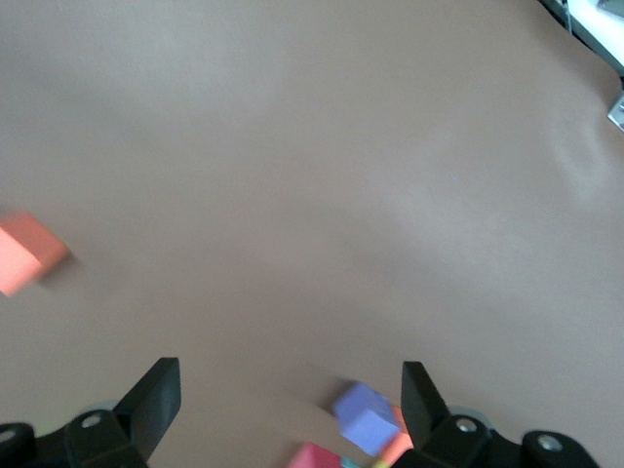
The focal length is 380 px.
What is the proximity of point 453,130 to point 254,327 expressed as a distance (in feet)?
1.253

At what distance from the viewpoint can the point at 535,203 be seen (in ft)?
1.738

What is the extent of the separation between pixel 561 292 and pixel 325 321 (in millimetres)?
363

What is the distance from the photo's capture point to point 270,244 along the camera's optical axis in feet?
1.672

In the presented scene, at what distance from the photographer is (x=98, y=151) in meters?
0.460

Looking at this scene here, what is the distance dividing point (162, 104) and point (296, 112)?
16.2 cm

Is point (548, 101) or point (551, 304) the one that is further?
point (551, 304)

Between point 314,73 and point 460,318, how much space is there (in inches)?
15.91

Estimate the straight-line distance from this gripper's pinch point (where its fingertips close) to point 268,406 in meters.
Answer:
0.460

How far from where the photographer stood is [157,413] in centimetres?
13.0

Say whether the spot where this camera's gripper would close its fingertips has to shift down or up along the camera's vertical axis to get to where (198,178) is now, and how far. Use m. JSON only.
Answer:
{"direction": "up", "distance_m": 0.137}

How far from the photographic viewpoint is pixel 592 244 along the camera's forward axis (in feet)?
1.821

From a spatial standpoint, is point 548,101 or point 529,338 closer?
point 548,101

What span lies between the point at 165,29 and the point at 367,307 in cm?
43.8

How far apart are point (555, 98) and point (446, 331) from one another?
13.98 inches

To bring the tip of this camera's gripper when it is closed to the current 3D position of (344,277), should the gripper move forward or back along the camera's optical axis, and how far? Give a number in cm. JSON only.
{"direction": "forward", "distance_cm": 36.8}

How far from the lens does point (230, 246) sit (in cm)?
50.5

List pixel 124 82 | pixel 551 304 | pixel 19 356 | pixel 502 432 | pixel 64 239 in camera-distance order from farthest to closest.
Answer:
pixel 502 432 > pixel 551 304 > pixel 19 356 > pixel 64 239 > pixel 124 82

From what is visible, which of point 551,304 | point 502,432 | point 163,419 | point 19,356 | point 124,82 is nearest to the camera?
point 163,419

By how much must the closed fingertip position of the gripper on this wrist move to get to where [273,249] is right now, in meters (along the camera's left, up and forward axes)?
(0.046, 0.048, 0.348)

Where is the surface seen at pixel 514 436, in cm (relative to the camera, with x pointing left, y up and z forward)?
(-33.9, -33.7, 63.7)

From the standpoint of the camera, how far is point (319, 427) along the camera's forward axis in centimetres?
59.6

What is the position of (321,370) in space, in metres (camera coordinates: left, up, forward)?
(-0.009, -0.199, 0.569)

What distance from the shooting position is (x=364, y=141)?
0.486 metres

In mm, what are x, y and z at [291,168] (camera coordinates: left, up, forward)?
(31, 90, 486)

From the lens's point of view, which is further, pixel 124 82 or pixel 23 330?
pixel 23 330

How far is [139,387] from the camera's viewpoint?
125mm
